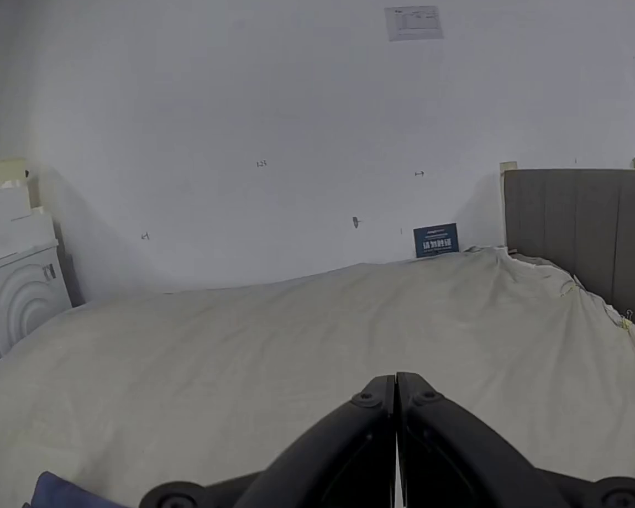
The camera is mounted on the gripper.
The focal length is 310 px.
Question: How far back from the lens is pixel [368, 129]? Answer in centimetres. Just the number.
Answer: 113

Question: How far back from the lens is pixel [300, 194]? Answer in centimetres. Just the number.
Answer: 122

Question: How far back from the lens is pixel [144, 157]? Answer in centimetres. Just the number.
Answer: 129

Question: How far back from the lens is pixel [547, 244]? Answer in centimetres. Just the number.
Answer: 71

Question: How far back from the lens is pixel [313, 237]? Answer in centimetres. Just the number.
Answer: 125

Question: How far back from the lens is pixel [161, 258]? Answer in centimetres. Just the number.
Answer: 138

